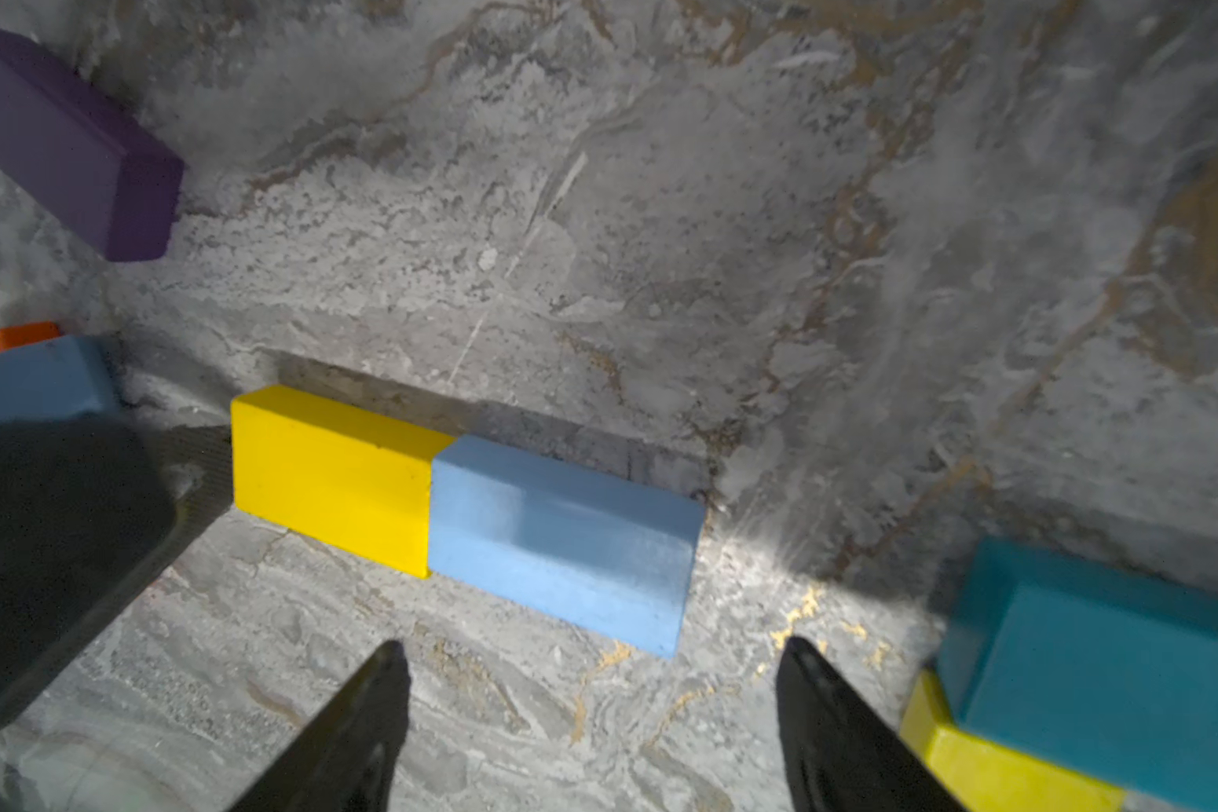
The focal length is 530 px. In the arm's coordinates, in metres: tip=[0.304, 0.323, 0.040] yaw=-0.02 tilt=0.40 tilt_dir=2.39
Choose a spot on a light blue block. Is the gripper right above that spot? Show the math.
Light blue block: at (561, 545)
Where the gripper would land: (624, 624)
Gap right in the picture ≈ -0.014 m
Gap up in the picture ≈ 0.014 m
Picture right, in the arm's axes = (cos(yaw), sin(yaw)) = (cos(-0.02), sin(-0.02)) = (1.000, -0.020)
Picture up, in the arm's axes = (-sin(yaw), cos(yaw)) = (0.020, 1.000)
Move = gap right * picture right + gap up * picture up = -0.014 * (1.000, -0.020) + 0.014 * (0.020, 1.000) = (-0.014, 0.014) m
Goal = tip + move = (0.304, 0.323) + (-0.014, 0.014) = (0.290, 0.337) m
Length of the move = sqrt((-0.014)^2 + 0.014^2) = 0.01980 m
Lined up (within 0.02 m)? 0.01980 < 0.02, so yes
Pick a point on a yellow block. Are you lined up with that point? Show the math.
Yellow block: at (333, 471)
Where the gripper would land: (624, 624)
Gap right in the picture ≈ -0.071 m
Gap up in the picture ≈ 0.022 m
Picture right, in the arm's axes = (cos(yaw), sin(yaw)) = (cos(-0.02), sin(-0.02)) = (1.000, -0.020)
Picture up, in the arm's axes = (-sin(yaw), cos(yaw)) = (0.020, 1.000)
Move = gap right * picture right + gap up * picture up = -0.071 * (1.000, -0.020) + 0.022 * (0.020, 1.000) = (-0.071, 0.023) m
Goal = tip + move = (0.304, 0.323) + (-0.071, 0.023) = (0.233, 0.346) m
Length of the move = sqrt((-0.071)^2 + 0.023^2) = 0.075 m
Lined up (within 0.02 m)? 0.075 >= 0.02, so no
